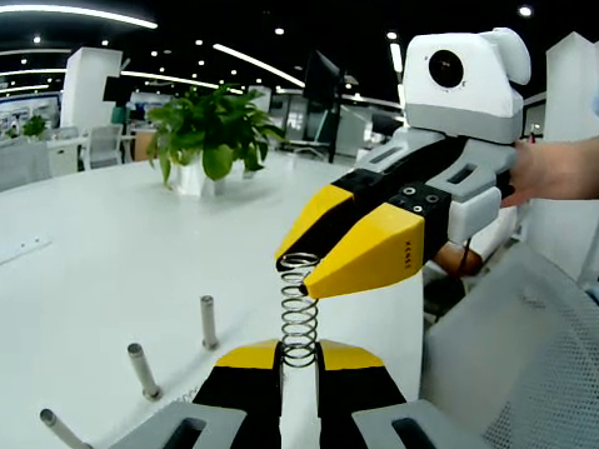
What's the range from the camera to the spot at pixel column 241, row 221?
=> I'd estimate 53.8 centimetres.
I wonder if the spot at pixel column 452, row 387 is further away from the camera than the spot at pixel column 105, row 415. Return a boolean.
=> True
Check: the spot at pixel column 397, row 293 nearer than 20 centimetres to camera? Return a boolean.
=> False
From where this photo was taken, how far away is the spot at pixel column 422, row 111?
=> I'd say 14.6 centimetres.
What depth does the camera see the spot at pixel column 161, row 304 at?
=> I'd estimate 26.3 centimetres.
